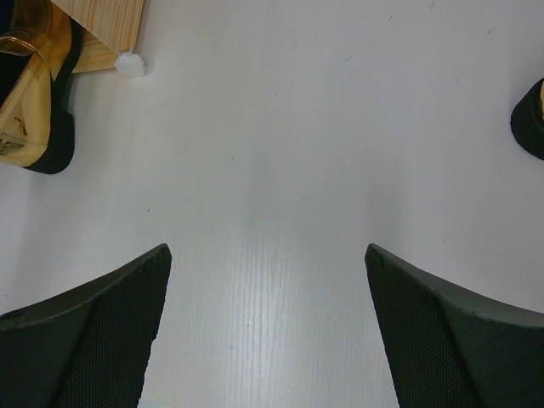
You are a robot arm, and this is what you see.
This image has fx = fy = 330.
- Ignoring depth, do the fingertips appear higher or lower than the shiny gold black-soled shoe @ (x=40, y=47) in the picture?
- lower
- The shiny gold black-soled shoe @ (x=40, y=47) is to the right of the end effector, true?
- no
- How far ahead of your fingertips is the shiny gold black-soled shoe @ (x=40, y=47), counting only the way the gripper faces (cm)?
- approx. 33.1 centimeters
